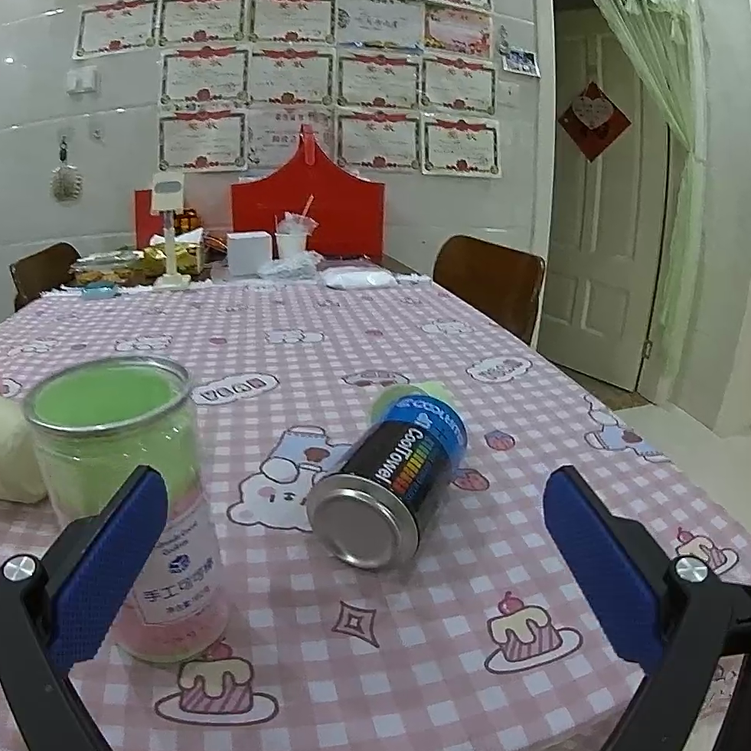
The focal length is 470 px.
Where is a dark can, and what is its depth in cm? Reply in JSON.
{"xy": [370, 510], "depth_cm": 22.5}
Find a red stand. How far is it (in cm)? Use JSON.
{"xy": [349, 206], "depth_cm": 123.4}
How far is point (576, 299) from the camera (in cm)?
233.8
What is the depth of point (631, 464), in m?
0.339
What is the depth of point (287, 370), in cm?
53.0
